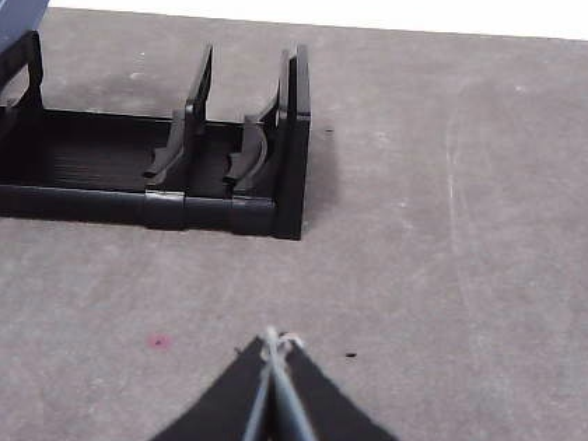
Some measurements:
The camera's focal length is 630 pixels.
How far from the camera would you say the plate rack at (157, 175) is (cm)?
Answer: ~37.5 cm
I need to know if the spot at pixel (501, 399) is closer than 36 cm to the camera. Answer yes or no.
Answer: yes
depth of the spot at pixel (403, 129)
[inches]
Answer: ~20.0 in
